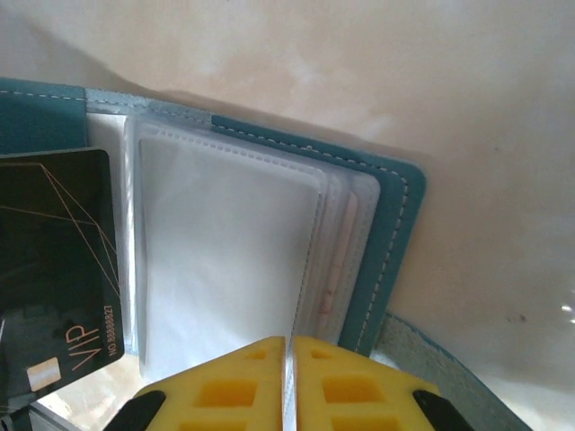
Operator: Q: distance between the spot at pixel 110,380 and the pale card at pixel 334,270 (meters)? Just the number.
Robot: 0.144
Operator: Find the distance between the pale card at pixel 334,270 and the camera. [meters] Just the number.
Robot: 0.088
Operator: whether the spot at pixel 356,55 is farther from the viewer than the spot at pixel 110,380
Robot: Nope.
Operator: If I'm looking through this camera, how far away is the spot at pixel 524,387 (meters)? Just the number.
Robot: 0.086
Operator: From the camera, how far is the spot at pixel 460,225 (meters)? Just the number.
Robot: 0.080
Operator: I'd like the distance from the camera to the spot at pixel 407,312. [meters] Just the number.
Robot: 0.093
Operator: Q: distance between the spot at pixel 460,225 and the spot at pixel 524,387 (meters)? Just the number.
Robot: 0.044
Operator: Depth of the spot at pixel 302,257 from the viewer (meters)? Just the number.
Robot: 0.088
